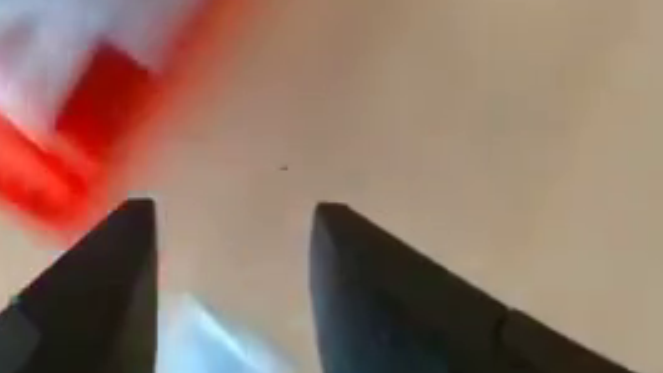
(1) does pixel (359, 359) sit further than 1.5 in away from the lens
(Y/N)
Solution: Y
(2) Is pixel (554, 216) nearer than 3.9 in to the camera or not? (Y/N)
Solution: N
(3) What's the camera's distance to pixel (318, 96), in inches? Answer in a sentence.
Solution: From the viewpoint of this photo, pixel (318, 96) is 8.8 in away.
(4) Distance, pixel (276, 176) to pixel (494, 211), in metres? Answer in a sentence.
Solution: distance from pixel (276, 176) to pixel (494, 211) is roughly 0.058 m
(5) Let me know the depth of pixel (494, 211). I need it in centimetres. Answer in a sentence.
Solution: The estimated depth of pixel (494, 211) from the camera is 22.9 cm.
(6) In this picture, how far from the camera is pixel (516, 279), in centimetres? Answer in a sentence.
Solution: From the lens, pixel (516, 279) is about 23.2 cm away.
